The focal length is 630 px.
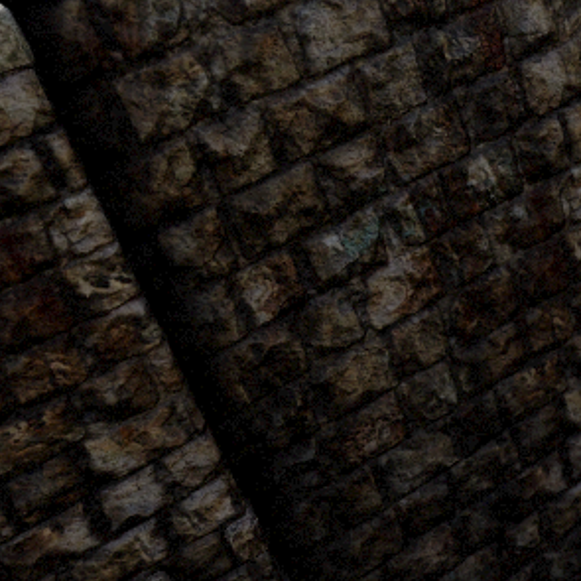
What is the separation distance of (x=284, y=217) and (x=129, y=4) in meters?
1.60

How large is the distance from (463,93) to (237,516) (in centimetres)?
313

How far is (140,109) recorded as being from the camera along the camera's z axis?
3.51 metres

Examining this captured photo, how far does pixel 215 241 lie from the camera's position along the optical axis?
157 inches

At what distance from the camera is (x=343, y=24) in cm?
370

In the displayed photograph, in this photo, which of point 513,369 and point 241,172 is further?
point 513,369

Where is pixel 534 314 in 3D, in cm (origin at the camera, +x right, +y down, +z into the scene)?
(195, 16, 510)

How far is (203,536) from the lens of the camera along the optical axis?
14.0 feet

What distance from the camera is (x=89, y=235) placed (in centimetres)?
331

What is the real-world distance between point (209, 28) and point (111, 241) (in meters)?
1.33

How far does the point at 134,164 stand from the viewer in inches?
143

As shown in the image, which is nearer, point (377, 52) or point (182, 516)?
point (377, 52)

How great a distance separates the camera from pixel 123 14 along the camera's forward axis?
328 centimetres

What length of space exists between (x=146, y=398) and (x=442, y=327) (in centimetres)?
224

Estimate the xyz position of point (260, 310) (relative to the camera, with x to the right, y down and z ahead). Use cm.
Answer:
(-19, 10, 427)

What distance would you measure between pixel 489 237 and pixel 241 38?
2376 mm

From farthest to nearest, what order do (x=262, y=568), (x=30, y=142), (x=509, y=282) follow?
1. (x=509, y=282)
2. (x=262, y=568)
3. (x=30, y=142)

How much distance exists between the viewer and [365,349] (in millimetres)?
4669

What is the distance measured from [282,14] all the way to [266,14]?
0.10 metres

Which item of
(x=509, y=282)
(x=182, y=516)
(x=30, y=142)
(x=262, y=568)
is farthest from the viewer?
(x=509, y=282)

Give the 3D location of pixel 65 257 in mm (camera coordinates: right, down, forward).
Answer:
(-1158, -193, 3317)

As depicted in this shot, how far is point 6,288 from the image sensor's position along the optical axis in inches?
129

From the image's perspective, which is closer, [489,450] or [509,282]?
[509,282]
